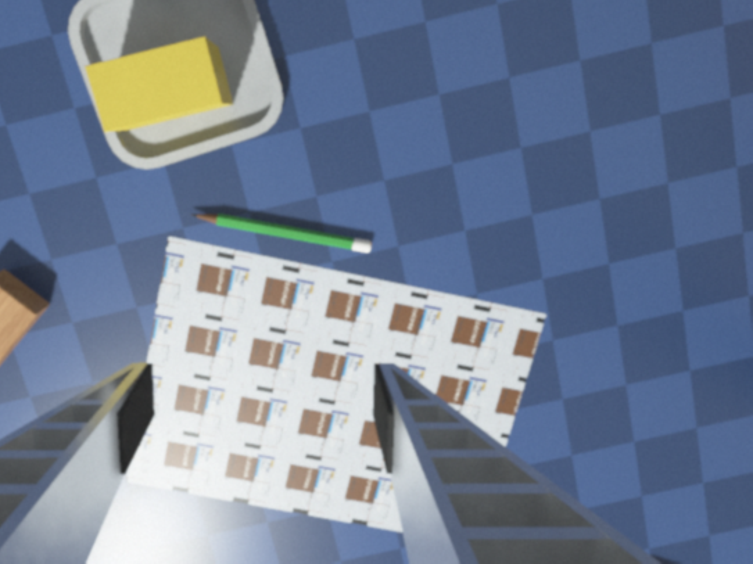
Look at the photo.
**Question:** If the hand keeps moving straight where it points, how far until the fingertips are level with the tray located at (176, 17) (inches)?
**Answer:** 11.0

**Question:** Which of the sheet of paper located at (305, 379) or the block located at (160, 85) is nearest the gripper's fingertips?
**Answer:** block

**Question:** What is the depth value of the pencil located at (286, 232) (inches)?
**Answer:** 17.2

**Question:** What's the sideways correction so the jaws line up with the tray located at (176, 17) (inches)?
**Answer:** left by 3.0

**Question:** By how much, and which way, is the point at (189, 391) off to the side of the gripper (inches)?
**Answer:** left by 3.1

